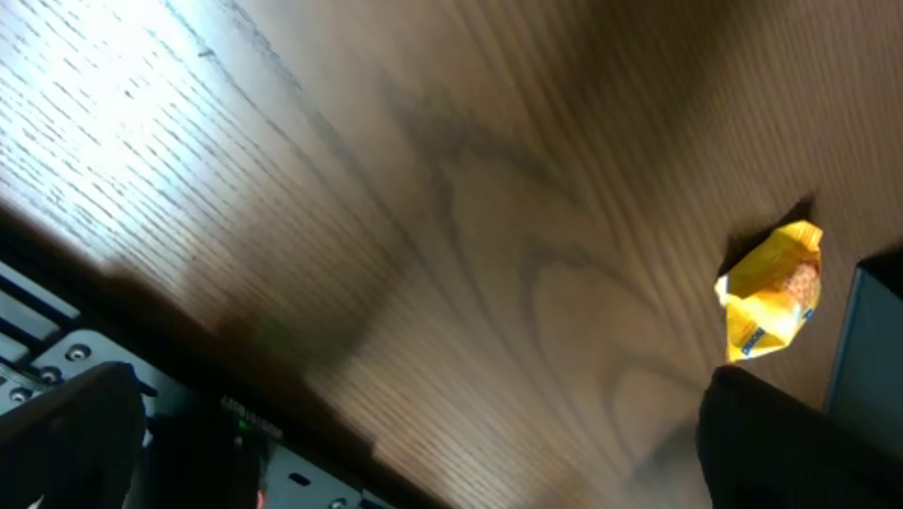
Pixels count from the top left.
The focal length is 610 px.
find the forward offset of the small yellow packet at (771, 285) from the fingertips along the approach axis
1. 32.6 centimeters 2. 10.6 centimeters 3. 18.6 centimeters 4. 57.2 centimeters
3

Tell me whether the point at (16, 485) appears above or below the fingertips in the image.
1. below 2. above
1

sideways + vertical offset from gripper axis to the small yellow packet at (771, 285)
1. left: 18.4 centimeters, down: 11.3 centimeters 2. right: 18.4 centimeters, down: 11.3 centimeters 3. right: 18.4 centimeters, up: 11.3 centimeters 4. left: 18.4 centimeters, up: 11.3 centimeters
2

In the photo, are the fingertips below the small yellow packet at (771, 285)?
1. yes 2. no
1

